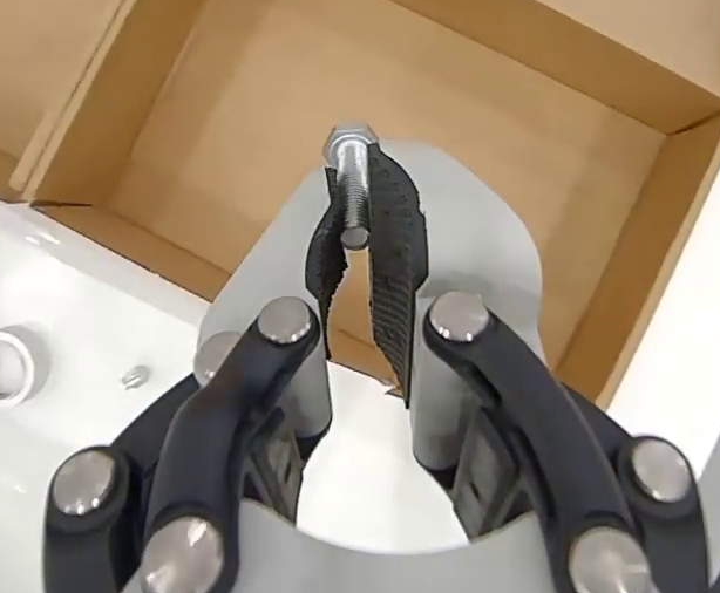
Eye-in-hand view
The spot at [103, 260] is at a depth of 28.2 cm.
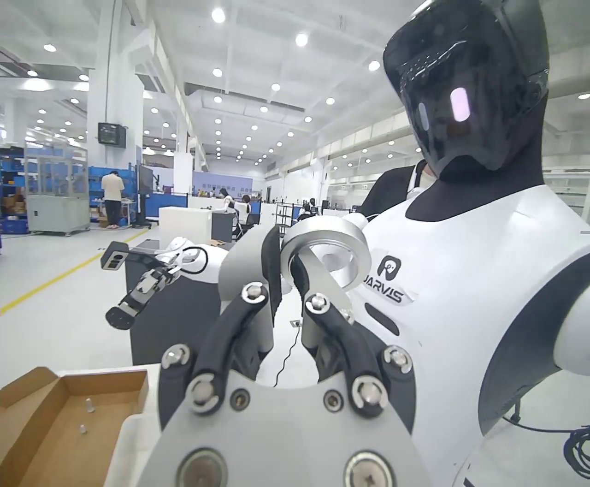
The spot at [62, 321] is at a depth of 187.4 cm.
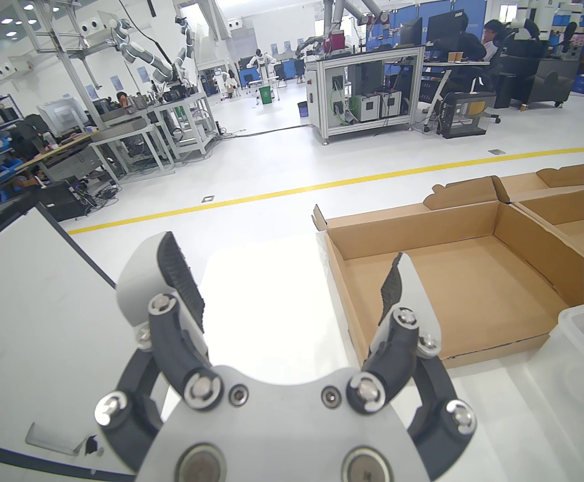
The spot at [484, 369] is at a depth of 23.0 cm.
